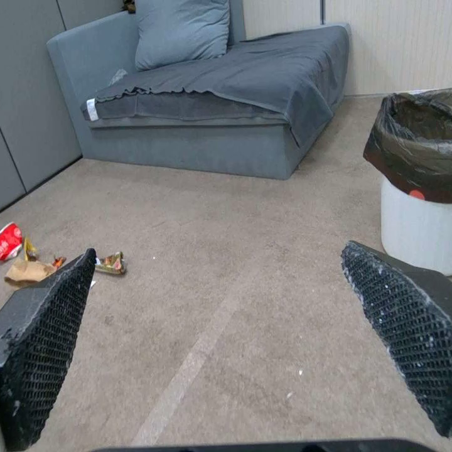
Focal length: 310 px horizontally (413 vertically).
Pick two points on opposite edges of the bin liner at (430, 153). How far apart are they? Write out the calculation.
Physical size ≈ 24.4 cm
Edges: (430, 91), (430, 200)
Apparent size = 200 - 91 = 109 px
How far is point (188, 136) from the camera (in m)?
1.375
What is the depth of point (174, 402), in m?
0.640
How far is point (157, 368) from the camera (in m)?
0.701
